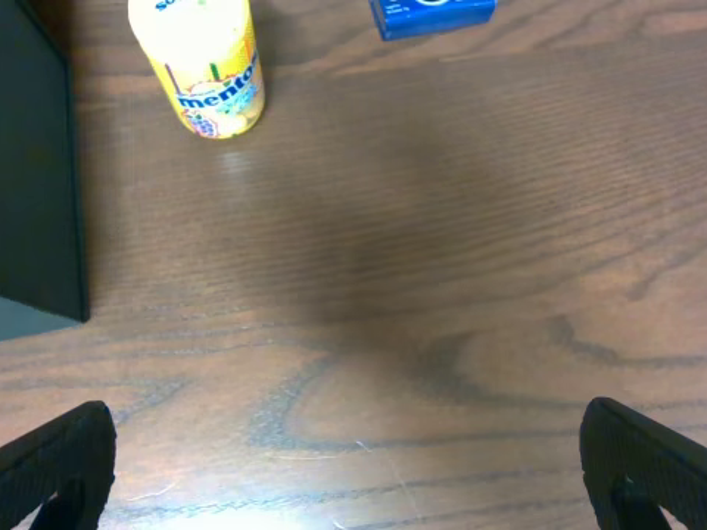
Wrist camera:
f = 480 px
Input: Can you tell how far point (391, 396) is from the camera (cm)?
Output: 25.9 cm
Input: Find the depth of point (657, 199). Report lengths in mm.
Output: 300 mm
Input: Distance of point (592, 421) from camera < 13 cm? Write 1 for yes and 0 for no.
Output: 1
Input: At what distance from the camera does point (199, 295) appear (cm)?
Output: 26.9 cm
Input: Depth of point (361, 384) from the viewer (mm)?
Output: 260 mm
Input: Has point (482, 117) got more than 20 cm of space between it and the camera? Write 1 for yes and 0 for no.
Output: 1
